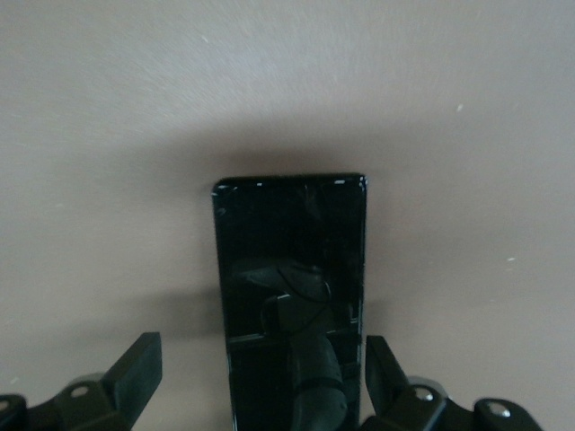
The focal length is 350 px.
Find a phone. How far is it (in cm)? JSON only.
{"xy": [290, 233], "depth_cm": 14.9}
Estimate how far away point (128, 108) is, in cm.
15.0
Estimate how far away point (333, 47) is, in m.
0.148
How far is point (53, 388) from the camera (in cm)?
18.6
